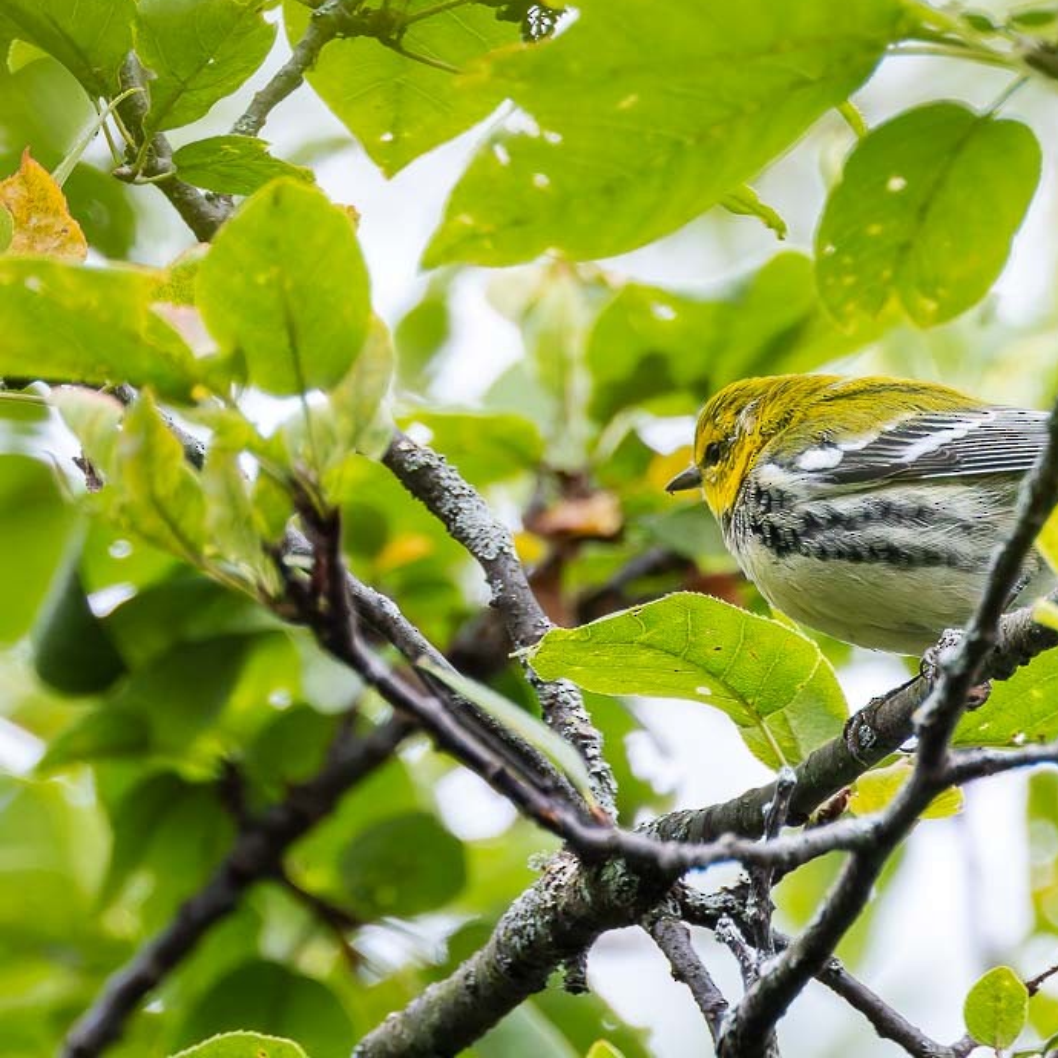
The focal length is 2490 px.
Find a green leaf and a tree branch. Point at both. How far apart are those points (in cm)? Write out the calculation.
Green leaf: at (706, 669), depth ≈ 42.2 cm
Tree branch: at (959, 644), depth ≈ 35.7 cm
Gap in the image plane ≈ 4.0 cm
Depth gap = 42.2 - 35.7 = 6.5 cm
Total distance = √(gap in the image plane² + depth gap²) = √(4.0² + 6.5²) = 7.6 cm
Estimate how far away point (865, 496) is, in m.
0.631
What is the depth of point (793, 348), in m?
0.642
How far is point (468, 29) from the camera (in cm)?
45.9
